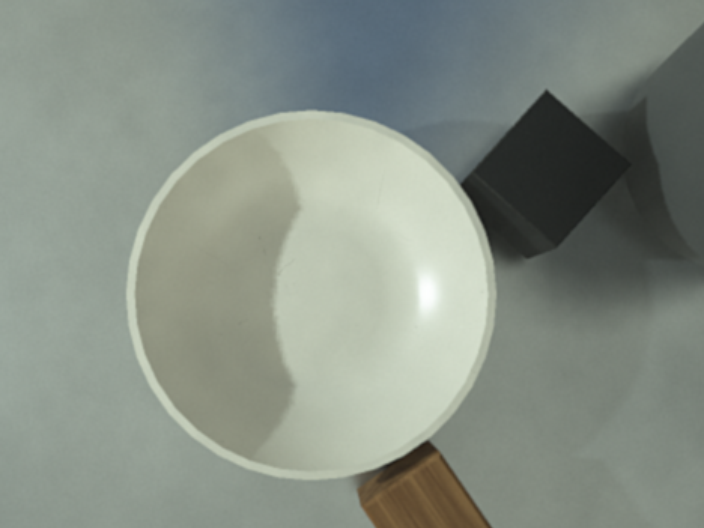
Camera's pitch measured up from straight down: 6°
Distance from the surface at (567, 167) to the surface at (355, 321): 9.7 centimeters
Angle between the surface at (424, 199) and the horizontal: 51°
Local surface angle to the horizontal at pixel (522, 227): 89°
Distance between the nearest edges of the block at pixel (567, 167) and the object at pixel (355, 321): 0.4 centimeters
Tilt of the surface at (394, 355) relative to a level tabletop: 29°
